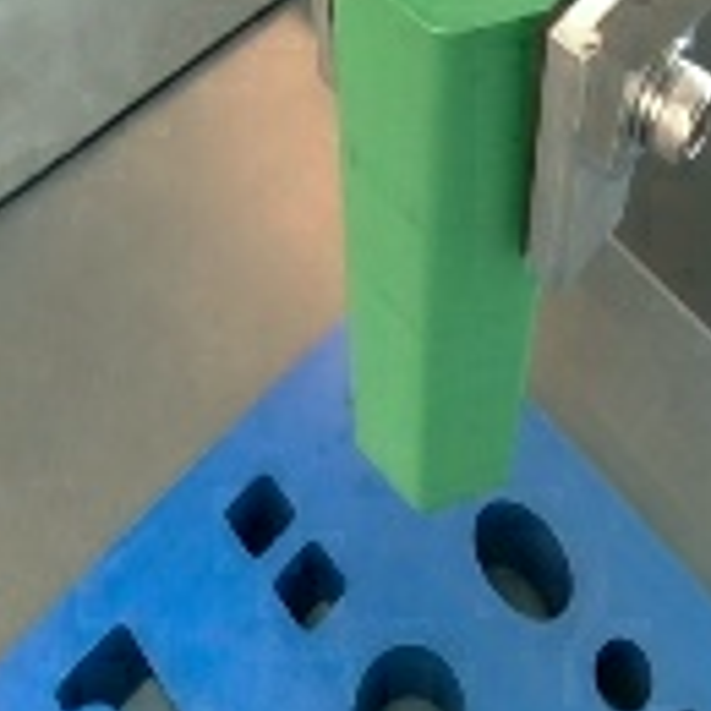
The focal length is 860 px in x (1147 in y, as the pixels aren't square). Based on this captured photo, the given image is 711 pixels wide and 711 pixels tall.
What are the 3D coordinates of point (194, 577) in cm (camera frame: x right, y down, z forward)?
(-6.4, 6.6, 34.9)

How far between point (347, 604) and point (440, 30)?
0.840 feet

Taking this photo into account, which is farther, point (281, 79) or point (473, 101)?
point (281, 79)

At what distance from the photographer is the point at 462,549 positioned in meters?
0.346

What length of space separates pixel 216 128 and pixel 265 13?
3.39 inches

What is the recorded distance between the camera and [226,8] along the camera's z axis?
0.582 m

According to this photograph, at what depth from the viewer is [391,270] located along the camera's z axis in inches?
5.55

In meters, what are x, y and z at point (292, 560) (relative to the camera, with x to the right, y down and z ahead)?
(-0.025, 0.062, 0.350)

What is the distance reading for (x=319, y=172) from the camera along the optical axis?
19.97 inches

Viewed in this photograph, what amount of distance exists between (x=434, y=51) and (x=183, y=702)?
0.265m

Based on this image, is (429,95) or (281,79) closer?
(429,95)

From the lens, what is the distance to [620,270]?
46.2 cm

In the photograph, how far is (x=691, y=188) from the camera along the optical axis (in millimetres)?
412

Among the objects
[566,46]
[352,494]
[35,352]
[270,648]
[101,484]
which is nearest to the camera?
[566,46]

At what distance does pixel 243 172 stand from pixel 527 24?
1.361ft

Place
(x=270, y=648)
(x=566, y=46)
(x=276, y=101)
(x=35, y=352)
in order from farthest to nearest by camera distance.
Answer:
1. (x=276, y=101)
2. (x=35, y=352)
3. (x=270, y=648)
4. (x=566, y=46)

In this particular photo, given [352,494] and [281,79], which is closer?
[352,494]

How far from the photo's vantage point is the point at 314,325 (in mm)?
460

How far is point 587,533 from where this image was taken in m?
0.346

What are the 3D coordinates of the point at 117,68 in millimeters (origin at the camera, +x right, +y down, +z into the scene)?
(-149, -136, 542)

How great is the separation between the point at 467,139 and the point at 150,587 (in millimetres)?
267

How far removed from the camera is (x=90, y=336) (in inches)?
18.31

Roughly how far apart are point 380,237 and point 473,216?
18 mm
